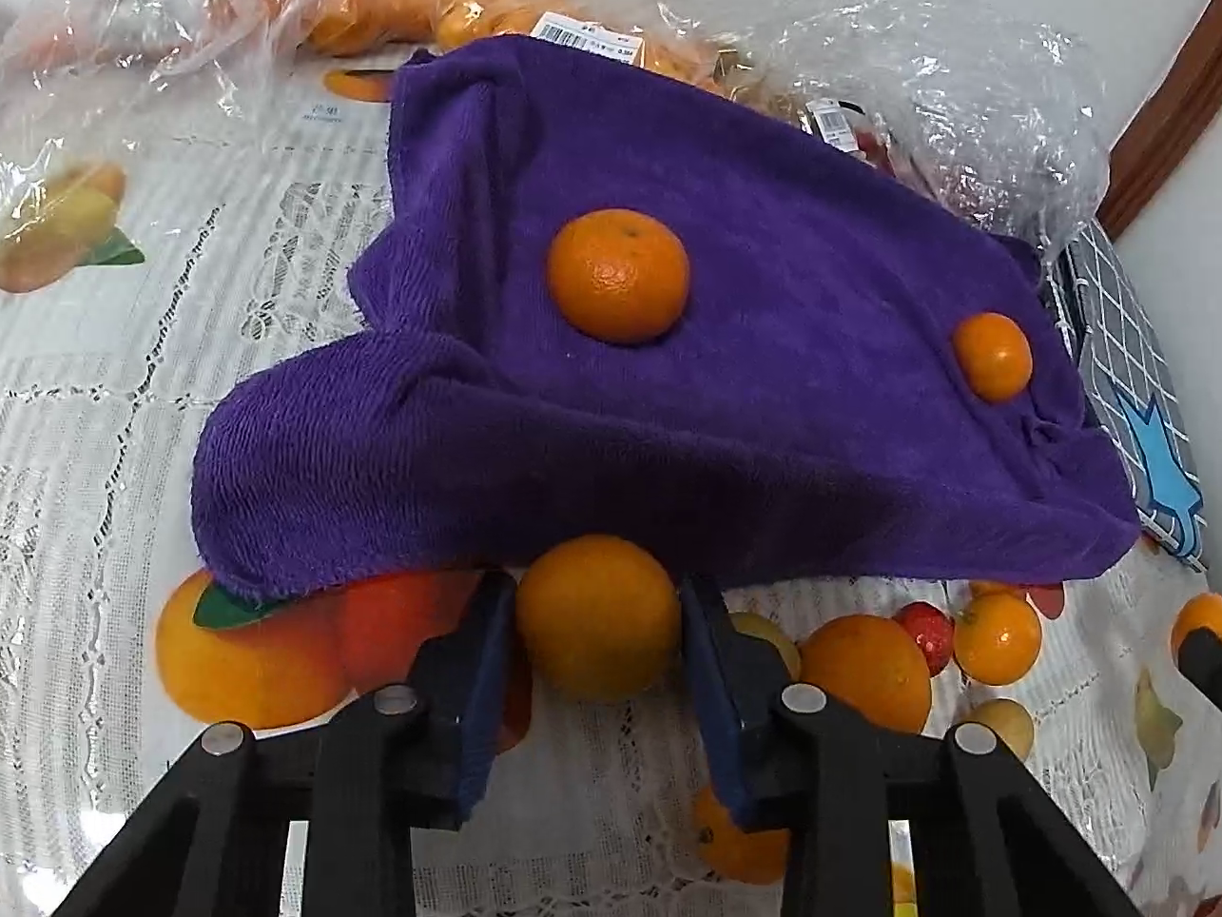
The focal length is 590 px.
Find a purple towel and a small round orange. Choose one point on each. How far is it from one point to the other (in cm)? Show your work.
Purple towel: pixel (804, 429), depth ~ 18.3 cm
Small round orange: pixel (619, 270), depth ~ 15.5 cm
Gap in the image plane ~ 7.5 cm
Depth gap = 18.3 - 15.5 = 2.8 cm
Distance = sqrt(gap in the image plane**2 + depth gap**2) = sqrt(7.5**2 + 2.8**2) = 8.0 cm
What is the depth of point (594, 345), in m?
0.170
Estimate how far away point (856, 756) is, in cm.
6.3
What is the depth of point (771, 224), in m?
0.250
